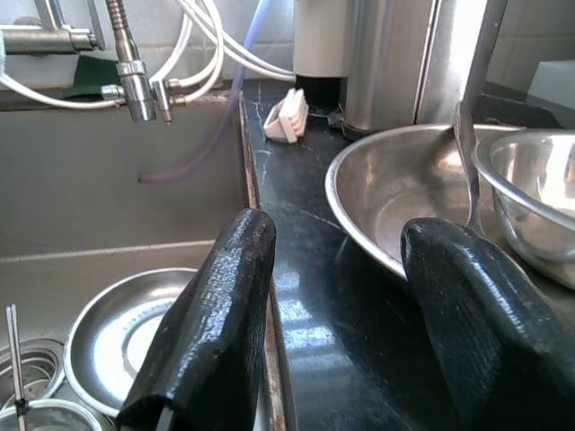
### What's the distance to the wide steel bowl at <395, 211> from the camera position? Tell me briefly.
Looks like 0.204 m.

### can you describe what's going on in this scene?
it's a kitchen counter next to a metal sink, with two dark gripper fingers reaching in from the bottom. there are shiny steel bowls on the dark countertop and some metal dishes sitting in the sink. a tap and several white tubes run along the tiled wall at the back.

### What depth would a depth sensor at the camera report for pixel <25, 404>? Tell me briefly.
0.317 m or so.

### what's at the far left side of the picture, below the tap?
a metal sink with dishes in it

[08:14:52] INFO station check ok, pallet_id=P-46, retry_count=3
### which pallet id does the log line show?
P-46

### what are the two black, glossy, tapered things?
the gripper's fingers

